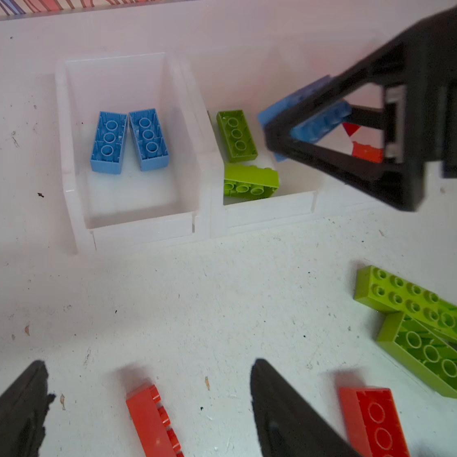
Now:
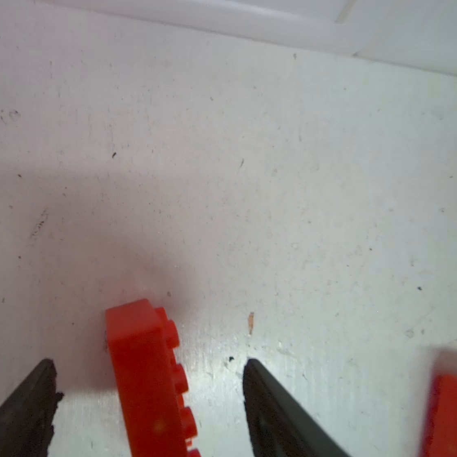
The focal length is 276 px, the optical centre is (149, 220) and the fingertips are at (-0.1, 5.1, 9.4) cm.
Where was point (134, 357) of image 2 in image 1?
[139, 407]
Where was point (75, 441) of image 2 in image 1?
out of view
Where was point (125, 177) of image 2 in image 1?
[123, 320]
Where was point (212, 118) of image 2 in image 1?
[159, 279]
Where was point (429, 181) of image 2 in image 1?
[286, 273]
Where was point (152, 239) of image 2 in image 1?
[142, 349]
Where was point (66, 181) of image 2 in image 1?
[96, 331]
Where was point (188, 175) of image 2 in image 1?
[153, 311]
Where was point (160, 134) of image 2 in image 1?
[135, 295]
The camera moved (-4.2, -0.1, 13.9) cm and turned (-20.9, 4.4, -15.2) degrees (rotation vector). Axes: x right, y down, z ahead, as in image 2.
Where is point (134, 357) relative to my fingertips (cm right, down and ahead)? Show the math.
Same point in image 1: (139, 407)
Lens distortion: small, but non-square pixels can throw off triangulation
Depth by eye ≈ 9.2 cm
Right of the camera ≈ -0.5 cm
Down from the camera ≈ 4.3 cm
From the fingertips = (right, down, depth) − fingertips = (-0.5, 4.3, 9.2) − (-0.1, 5.1, 9.4) = (-0.4, -0.8, -0.2) cm
Would the fingertips close on that exact spot? yes
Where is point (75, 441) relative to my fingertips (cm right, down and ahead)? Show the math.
Same point in image 1: out of view, so can't triangulate
Depth by eye ≈ 11.9 cm
Right of the camera ≈ -3.2 cm
Down from the camera ≈ 9.0 cm
From the fingertips = (right, down, depth) − fingertips = (-3.2, 9.0, 11.9) − (-0.1, 5.1, 9.4) = (-3.1, 3.9, 2.5) cm
Would the fingertips close on that exact spot? no
